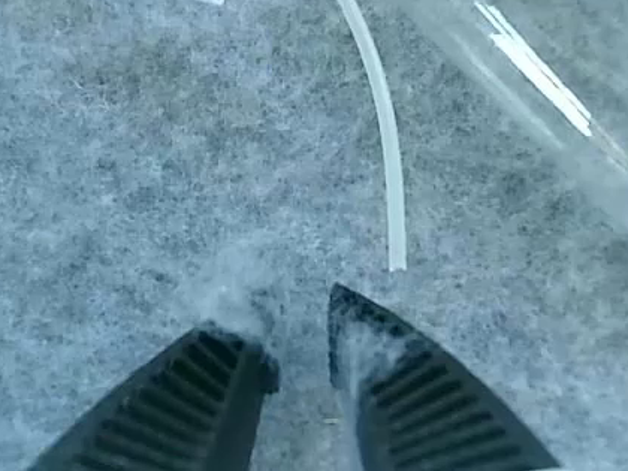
Please report the distance between the lens and pixel column 428, row 402.

~10.3 cm

Check: pixel column 14, row 260 nearer than 20 cm to camera?

yes

In this picture, how far from the camera is the dip tube at column 376, row 74?

~13.2 cm

